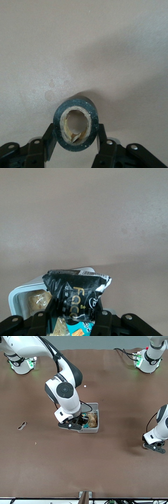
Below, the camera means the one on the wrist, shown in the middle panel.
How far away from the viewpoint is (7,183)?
1.094 ft

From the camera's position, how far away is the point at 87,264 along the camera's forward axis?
1.090 feet

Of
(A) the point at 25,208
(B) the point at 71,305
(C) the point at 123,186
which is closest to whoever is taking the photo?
(B) the point at 71,305

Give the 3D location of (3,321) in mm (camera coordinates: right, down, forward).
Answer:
(-63, 55, 105)

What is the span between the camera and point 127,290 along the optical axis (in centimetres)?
32.8

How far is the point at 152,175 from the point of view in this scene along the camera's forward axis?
0.302 m

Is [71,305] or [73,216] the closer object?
[71,305]

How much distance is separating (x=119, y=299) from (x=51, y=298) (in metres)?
0.234

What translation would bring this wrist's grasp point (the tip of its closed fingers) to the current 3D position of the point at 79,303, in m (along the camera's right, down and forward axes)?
(0.005, -0.013, -0.039)

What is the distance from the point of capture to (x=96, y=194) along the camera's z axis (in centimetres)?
31.8

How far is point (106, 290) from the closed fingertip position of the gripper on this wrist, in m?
0.184

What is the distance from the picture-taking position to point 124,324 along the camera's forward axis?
4.05 inches

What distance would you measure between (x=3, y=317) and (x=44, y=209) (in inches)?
12.32

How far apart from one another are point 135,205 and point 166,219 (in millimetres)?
77

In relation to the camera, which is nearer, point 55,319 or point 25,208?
point 55,319

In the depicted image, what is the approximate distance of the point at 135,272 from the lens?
32.2 cm

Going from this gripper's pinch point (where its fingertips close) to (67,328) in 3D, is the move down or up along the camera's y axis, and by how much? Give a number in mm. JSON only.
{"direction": "down", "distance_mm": 72}

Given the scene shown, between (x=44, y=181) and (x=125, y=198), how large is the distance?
0.642ft

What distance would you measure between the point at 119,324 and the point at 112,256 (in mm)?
226

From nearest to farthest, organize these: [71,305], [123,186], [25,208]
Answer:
[71,305] < [123,186] < [25,208]

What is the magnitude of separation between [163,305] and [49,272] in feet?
1.025

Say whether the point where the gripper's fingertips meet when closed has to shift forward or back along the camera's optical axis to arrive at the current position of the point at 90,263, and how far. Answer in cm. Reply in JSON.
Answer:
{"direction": "forward", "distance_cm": 16.7}

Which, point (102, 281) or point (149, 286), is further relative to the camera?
point (149, 286)

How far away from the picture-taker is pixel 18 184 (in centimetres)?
33.1

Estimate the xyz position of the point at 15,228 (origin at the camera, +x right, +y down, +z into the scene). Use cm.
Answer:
(-17.5, -6.0, 34.2)

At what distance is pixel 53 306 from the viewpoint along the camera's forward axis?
0.435 feet

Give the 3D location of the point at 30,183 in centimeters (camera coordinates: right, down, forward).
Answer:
(-13.1, -16.8, 32.8)
